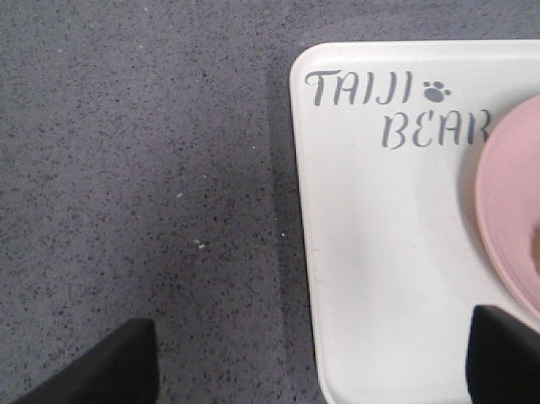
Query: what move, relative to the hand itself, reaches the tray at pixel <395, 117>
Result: Right 65 mm / up 7 mm / forward 255 mm.
